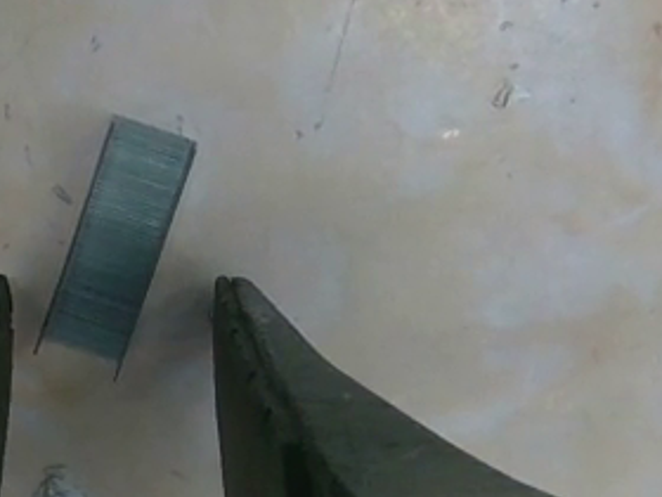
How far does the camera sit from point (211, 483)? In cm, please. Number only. 16.0
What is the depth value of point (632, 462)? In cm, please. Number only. 16.7
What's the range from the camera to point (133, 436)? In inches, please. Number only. 6.2
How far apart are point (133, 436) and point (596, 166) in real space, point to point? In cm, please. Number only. 7.8
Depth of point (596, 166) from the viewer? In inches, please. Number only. 6.1
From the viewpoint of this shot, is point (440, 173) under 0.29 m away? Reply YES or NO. YES
